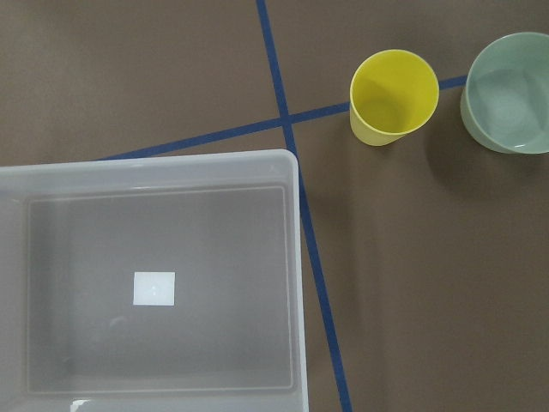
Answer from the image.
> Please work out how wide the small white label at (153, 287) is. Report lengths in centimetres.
About 4.4cm.
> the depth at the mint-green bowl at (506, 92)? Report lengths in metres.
About 0.423m.
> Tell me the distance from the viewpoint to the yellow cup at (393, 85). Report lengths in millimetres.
About 408mm.
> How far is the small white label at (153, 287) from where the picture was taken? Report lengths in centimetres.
About 43.1cm.
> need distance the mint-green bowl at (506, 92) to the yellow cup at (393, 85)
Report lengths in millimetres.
About 126mm.
